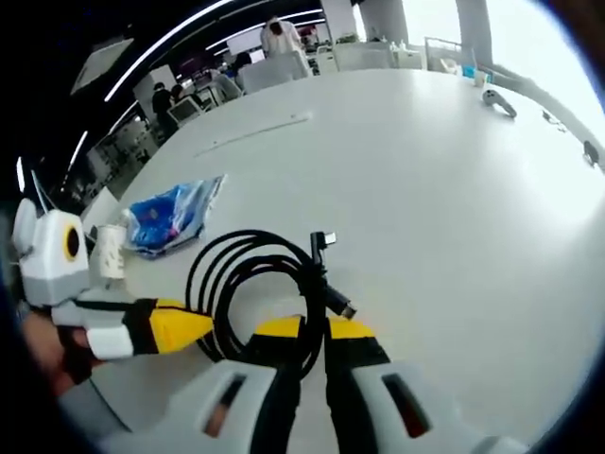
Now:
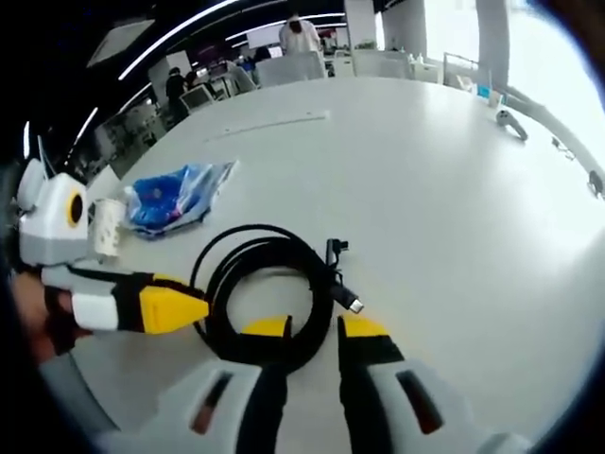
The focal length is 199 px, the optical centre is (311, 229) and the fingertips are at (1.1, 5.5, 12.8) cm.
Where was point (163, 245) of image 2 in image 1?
[164, 263]
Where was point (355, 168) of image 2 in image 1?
[341, 168]
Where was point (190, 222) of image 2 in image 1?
[187, 239]
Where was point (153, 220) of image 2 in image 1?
[153, 240]
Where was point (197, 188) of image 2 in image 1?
[190, 205]
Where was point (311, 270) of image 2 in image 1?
[301, 274]
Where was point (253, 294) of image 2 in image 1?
[251, 302]
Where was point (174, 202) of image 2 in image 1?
[170, 221]
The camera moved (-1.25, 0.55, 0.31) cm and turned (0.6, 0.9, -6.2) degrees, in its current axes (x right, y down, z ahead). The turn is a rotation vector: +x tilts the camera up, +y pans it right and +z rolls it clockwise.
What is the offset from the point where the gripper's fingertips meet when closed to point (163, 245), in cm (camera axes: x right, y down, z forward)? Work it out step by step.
In image 1: (164, 263)
Lens distortion: too large to triangulate
Depth by eye ≈ 19.8 cm
Right of the camera ≈ -18.6 cm
Down from the camera ≈ 2.0 cm
Offset = (right, down, depth) - fingertips = (-18.6, 2.0, 19.8) - (1.1, 5.5, 12.8) = (-19.7, -3.5, 7.0) cm
Between the fingers? no
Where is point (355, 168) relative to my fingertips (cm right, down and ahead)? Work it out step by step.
In image 1: (341, 168)
Lens distortion: too large to triangulate
Depth by eye ≈ 22.6 cm
Right of the camera ≈ 5.4 cm
Down from the camera ≈ -7.3 cm
Offset = (right, down, depth) - fingertips = (5.4, -7.3, 22.6) - (1.1, 5.5, 12.8) = (4.3, -12.8, 9.8) cm
Between the fingers? no
